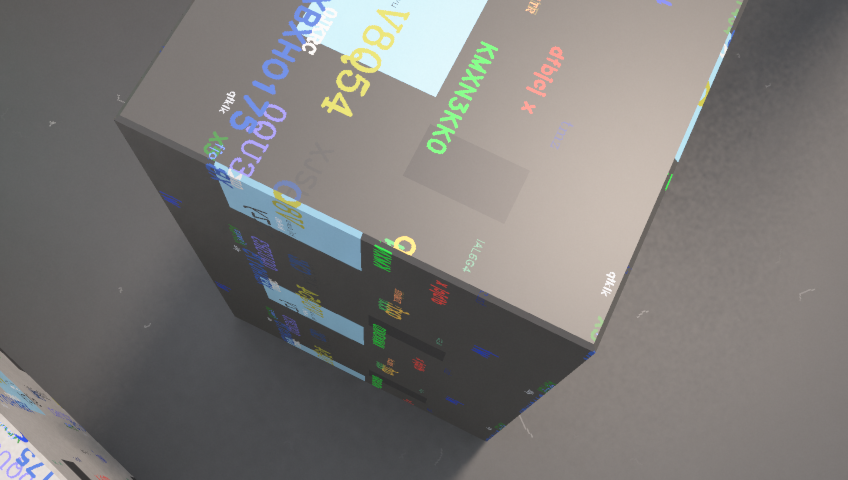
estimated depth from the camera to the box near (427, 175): 5.3 inches.
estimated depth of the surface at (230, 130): 5.3 inches.
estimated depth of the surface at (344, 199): 5.3 inches.
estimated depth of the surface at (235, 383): 10.0 inches.
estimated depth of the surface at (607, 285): 5.2 inches.
